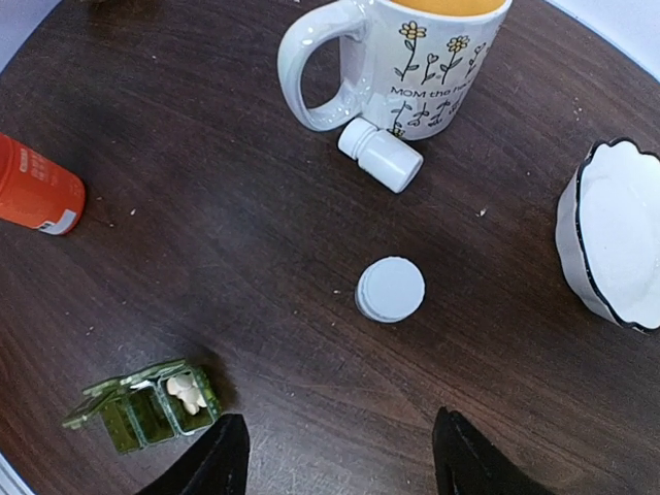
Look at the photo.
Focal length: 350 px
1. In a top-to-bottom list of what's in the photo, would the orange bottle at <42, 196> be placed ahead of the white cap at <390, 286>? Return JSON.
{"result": "yes"}
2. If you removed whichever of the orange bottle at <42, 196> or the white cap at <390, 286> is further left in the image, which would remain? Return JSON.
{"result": "the white cap"}
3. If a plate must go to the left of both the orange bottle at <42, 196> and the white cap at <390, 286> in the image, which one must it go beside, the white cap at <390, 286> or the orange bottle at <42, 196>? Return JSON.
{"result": "the orange bottle"}
